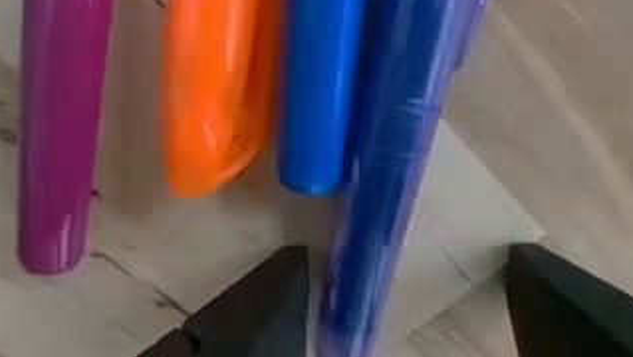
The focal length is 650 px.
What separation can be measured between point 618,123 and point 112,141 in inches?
3.32

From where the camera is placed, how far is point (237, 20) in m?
0.09

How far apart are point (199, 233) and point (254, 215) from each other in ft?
0.04

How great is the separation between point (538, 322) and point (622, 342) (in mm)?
21

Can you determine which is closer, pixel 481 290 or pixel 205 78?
pixel 205 78

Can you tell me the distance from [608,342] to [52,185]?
0.268 ft

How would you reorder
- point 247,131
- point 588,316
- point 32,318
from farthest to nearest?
1. point 32,318
2. point 247,131
3. point 588,316

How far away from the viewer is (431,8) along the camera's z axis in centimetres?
8.7

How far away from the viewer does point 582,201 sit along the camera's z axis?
4.24 inches

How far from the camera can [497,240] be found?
0.11 meters

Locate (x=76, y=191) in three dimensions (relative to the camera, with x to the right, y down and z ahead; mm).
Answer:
(-38, 2, 104)

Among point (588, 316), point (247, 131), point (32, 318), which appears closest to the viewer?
point (588, 316)

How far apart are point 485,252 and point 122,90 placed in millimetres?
68

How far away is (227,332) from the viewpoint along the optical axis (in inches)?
2.95

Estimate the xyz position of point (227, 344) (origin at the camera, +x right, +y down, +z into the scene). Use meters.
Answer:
(-0.010, 0.018, 0.072)

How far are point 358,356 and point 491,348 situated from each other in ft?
0.09

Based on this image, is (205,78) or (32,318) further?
(32,318)

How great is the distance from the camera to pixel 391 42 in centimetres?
9.0

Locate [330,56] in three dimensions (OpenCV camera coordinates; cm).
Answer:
(0.2, -1.7, 8.9)

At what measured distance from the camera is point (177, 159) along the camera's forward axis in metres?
0.10

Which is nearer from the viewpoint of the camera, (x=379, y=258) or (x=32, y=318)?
(x=379, y=258)

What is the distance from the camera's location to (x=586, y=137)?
10.4cm

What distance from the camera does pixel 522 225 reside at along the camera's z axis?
110 millimetres
